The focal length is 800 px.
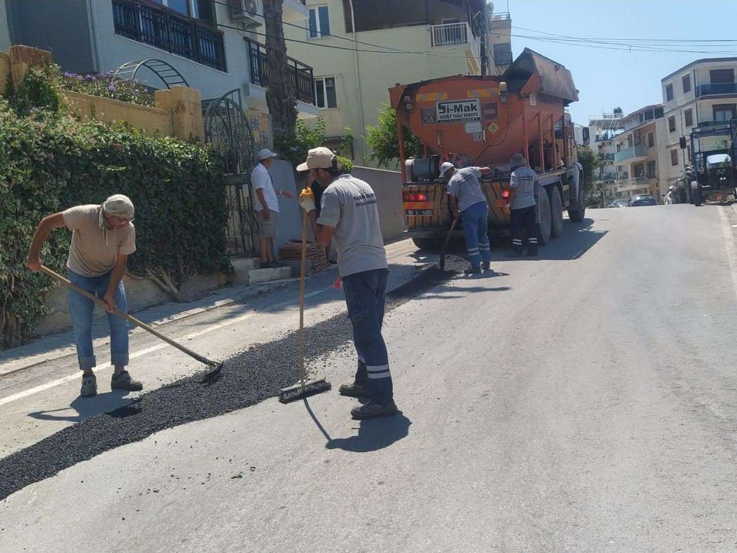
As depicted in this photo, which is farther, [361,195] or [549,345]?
[549,345]

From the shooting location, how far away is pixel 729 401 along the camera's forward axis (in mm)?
5319

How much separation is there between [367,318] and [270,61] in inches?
437

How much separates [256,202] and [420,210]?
3.16 meters

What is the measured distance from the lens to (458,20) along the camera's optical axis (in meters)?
34.1

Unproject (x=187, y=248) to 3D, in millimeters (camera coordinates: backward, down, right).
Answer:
(-10736, -374, -2394)

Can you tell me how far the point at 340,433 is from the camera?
5112 millimetres

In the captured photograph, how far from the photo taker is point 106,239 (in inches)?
244

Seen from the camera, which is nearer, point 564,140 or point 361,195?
point 361,195

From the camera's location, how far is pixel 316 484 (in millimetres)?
4291

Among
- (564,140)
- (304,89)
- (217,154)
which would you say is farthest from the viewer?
(304,89)

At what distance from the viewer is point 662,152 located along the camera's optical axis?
65.1 m

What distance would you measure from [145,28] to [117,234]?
12.2 metres

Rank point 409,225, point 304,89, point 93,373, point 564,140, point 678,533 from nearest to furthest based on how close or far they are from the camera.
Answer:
1. point 678,533
2. point 93,373
3. point 409,225
4. point 564,140
5. point 304,89

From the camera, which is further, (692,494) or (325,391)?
(325,391)

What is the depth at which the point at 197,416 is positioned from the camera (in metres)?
5.59

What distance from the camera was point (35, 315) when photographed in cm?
808

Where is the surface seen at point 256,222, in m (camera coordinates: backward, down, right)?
(-12.61, -0.84, -1.74)

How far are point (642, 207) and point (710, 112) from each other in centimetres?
3885

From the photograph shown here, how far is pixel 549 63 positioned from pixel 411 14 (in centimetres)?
2004

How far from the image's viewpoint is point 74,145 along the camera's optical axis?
8.81 meters

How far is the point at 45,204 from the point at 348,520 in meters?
5.85

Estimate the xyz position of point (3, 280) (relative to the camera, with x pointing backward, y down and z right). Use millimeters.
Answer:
(-7679, 40, -3408)
